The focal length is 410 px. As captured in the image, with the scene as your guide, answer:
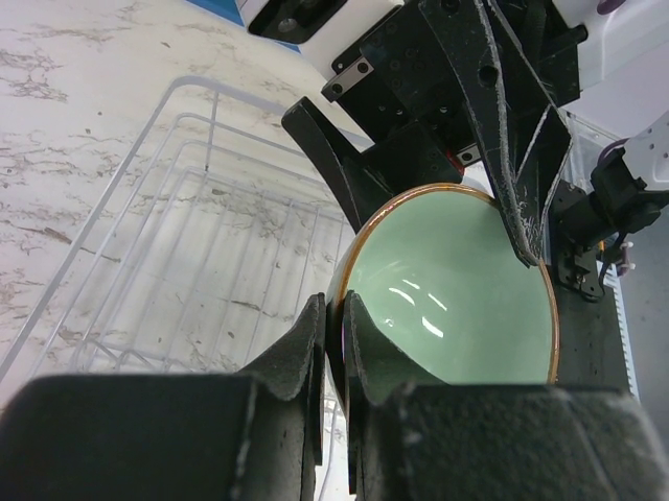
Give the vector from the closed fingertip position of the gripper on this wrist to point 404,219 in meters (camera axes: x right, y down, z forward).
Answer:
(0.029, -0.032, 0.026)

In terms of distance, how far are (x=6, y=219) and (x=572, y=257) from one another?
64.1 centimetres

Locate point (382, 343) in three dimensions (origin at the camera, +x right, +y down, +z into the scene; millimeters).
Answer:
(10, 22, 97)

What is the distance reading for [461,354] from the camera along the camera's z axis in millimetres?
206

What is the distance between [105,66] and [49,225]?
21.5cm

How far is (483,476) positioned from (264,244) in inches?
15.83

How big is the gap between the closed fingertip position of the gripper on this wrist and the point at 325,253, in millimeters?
293

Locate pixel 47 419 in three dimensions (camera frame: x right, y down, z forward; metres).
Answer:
(-0.023, 0.013, 0.032)

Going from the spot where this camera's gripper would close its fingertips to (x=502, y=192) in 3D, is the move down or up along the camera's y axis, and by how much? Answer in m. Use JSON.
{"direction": "up", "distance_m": 0.043}

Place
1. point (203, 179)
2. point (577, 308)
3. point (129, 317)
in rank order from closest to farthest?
point (129, 317)
point (203, 179)
point (577, 308)

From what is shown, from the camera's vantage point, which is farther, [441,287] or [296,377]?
[441,287]

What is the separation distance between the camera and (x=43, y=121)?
1.322 feet

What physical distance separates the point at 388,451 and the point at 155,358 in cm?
35.2

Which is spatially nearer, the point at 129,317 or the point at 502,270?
the point at 502,270

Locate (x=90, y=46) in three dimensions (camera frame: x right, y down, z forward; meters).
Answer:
(-0.288, -0.237, 0.466)

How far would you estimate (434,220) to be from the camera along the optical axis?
18.5cm

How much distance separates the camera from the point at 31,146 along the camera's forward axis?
386mm

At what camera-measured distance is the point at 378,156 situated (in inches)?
9.72

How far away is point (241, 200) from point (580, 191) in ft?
1.718

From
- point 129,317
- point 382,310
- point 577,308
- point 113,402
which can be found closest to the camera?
point 113,402

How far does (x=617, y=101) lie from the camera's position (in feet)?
2.409

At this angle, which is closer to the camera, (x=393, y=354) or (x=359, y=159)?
(x=393, y=354)

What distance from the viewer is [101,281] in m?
0.351

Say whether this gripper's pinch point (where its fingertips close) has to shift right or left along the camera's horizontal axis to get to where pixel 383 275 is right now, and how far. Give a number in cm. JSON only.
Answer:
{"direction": "right", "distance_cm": 2.2}

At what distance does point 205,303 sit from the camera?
1.222 ft

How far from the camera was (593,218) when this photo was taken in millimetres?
538
